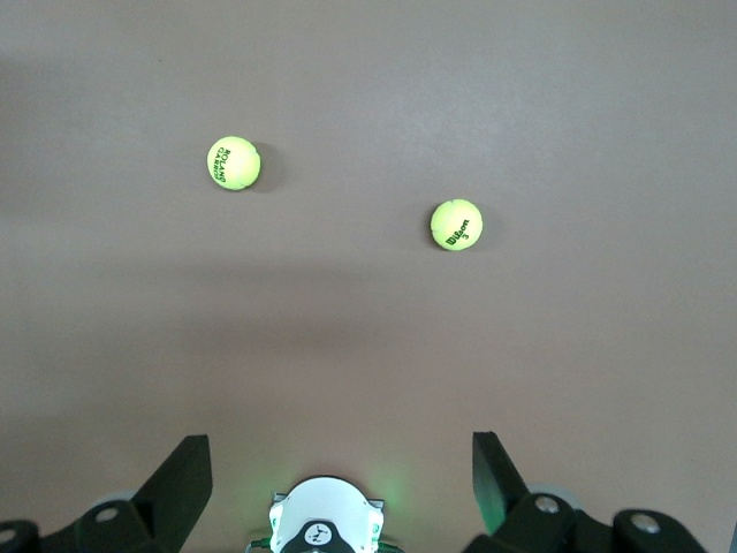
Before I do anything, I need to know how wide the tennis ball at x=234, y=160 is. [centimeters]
Around 6.5cm, I'd say.
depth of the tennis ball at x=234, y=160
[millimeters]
That's 567mm.
